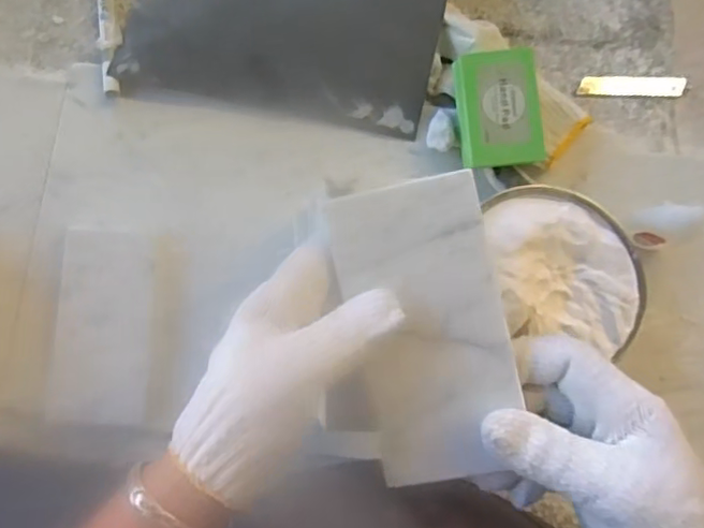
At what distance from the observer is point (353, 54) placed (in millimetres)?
527

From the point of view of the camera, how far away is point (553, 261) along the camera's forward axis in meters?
0.52

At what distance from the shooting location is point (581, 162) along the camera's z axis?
1.899ft

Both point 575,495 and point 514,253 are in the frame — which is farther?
point 514,253

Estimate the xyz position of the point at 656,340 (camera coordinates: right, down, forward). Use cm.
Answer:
(25.0, 6.1, 57.0)

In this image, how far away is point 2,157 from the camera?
1.654ft

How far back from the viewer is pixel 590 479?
32.0cm

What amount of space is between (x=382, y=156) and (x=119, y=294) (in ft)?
0.81

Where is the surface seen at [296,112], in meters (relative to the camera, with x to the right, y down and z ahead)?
(-0.048, -0.132, 0.525)

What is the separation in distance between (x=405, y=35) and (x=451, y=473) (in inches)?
14.23

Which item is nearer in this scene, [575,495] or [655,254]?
[575,495]

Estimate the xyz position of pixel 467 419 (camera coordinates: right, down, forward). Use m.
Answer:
(0.056, 0.076, 0.333)

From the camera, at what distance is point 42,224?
50.1cm

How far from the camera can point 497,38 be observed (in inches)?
21.98

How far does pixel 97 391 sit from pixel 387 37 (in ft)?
1.25

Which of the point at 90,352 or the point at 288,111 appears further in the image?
the point at 288,111

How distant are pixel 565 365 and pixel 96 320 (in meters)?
0.34

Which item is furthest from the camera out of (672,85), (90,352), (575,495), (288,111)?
(672,85)

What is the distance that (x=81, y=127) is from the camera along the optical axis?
1.682 feet

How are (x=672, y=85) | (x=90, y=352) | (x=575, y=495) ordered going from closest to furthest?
(x=575, y=495) → (x=90, y=352) → (x=672, y=85)

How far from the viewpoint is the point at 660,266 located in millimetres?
569

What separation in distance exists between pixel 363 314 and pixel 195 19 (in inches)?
13.75

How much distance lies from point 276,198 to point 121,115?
0.512 feet
